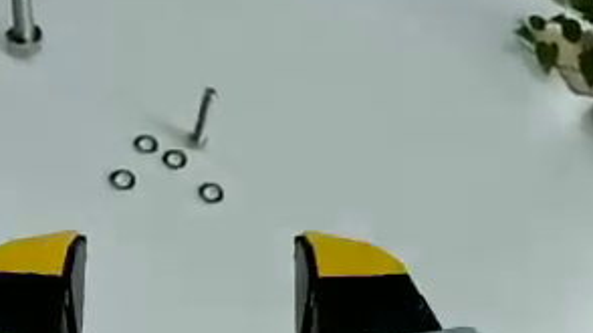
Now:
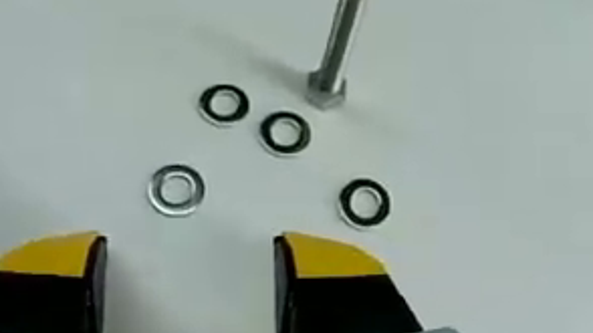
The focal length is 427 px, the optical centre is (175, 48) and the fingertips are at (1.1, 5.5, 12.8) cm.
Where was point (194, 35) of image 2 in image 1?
[133, 105]
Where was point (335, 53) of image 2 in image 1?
[199, 125]
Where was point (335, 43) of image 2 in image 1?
[199, 120]
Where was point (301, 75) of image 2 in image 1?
[184, 133]
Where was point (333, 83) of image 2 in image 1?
[199, 139]
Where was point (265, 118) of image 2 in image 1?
[165, 152]
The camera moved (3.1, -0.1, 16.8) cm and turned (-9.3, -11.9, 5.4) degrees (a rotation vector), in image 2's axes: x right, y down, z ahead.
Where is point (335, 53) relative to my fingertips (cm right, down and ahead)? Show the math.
Same point in image 1: (199, 125)
Lens distortion: too large to triangulate
Depth ≈ 13.9 cm
Right of the camera ≈ 5.5 cm
Down from the camera ≈ 0.2 cm
From the fingertips = (right, down, depth) - fingertips = (5.5, 0.2, 13.9) - (1.1, 5.5, 12.8) = (4.4, -5.3, 1.1) cm
Would closing now pinch that exact spot? no
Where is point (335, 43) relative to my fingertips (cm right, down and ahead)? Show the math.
Same point in image 1: (199, 120)
Lens distortion: too large to triangulate
Depth ≈ 13.6 cm
Right of the camera ≈ 5.4 cm
Down from the camera ≈ -0.2 cm
From the fingertips = (right, down, depth) - fingertips = (5.4, -0.2, 13.6) - (1.1, 5.5, 12.8) = (4.3, -5.7, 0.8) cm
Would closing now pinch that exact spot? no
